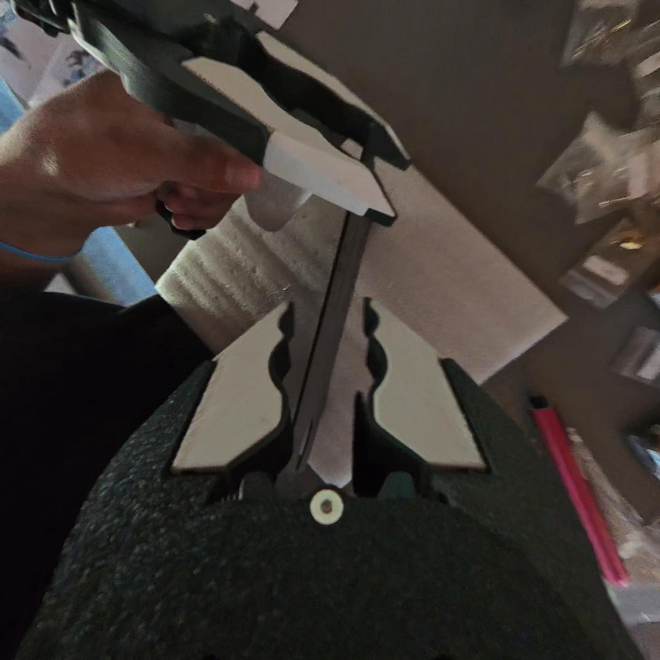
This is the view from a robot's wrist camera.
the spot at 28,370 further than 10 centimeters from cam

yes

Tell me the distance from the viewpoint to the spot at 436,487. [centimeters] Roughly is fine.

6 centimeters

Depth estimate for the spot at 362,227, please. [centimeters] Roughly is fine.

19 centimeters

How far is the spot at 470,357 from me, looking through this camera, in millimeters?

256 millimeters

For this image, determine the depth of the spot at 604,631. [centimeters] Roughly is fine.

4 centimeters

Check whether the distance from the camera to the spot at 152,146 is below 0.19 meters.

yes

